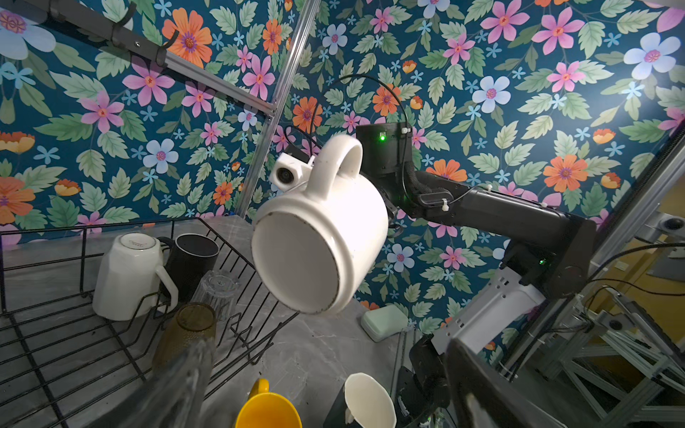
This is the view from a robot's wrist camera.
Is less or more of the black mug at pixel (x=193, y=255) found on the photo's right half than on its left half?
less
If this photo were rotated a quarter turn anticlockwise, which part would the black mug at pixel (x=193, y=255) end up in, bottom or top?
bottom
